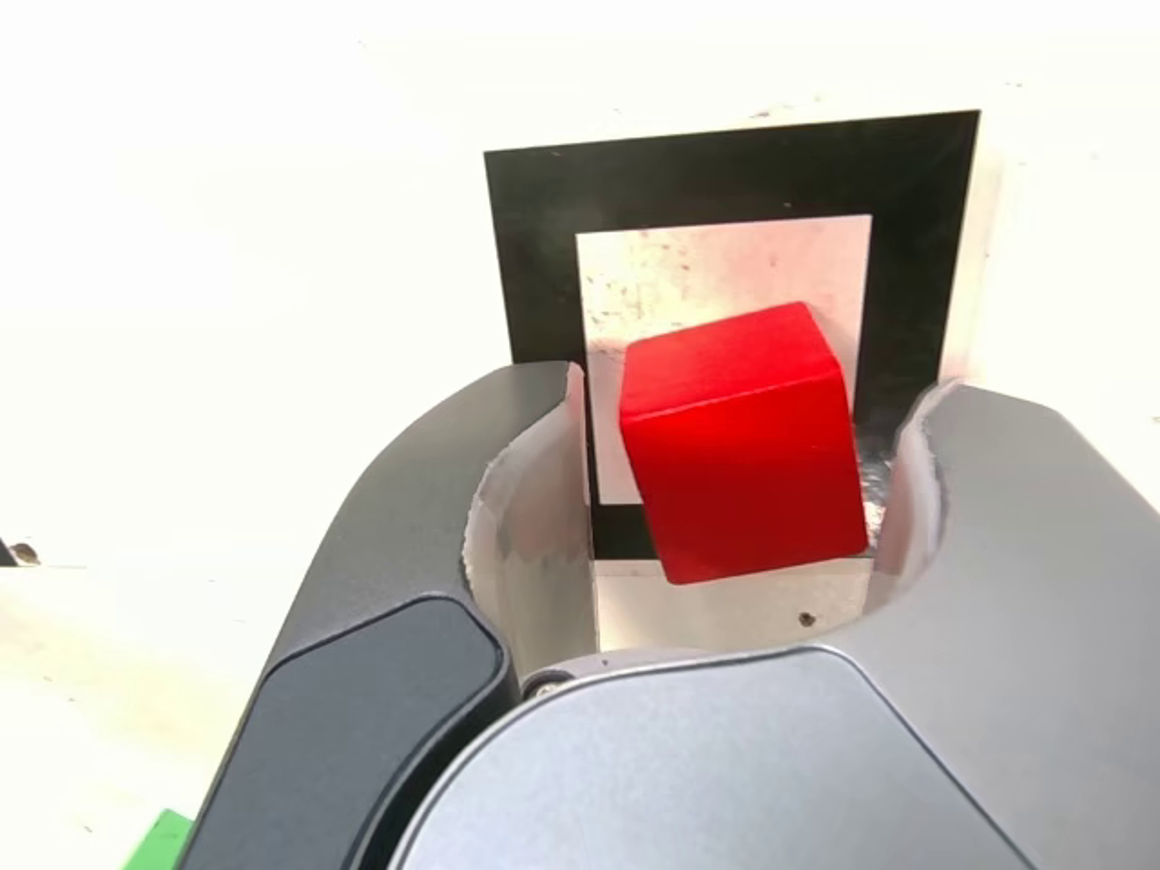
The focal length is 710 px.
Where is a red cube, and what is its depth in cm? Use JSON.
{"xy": [734, 415], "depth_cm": 12.8}
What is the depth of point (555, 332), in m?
0.165
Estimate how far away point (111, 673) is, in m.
0.243
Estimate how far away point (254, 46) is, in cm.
14.3
